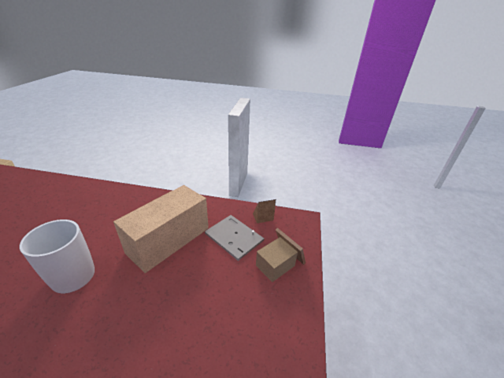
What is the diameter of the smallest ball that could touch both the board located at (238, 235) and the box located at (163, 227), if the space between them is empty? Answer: 0.8 cm.
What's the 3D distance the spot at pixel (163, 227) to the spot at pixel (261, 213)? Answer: 31.0 cm.
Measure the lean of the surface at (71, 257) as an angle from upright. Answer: 1°.
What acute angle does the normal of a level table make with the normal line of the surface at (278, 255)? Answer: 0°.
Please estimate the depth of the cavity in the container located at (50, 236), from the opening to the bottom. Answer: 14.2 cm.
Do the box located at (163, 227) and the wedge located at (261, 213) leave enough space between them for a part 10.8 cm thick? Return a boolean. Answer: True
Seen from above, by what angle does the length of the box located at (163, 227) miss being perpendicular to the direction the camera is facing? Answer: 50°.
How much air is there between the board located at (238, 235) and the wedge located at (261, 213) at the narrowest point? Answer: 4.0 cm.
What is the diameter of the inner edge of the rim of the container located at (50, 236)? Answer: 10.4 cm.
